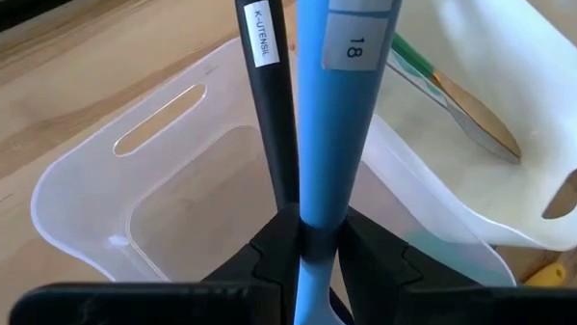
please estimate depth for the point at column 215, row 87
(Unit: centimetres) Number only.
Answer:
24
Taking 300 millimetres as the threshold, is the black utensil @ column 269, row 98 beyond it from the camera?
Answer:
No.
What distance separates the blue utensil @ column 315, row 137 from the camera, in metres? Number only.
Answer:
0.07
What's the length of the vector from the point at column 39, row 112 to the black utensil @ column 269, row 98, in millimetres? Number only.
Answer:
174
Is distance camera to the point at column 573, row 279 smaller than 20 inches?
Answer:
Yes.
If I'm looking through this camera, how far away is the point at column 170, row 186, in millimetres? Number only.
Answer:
213
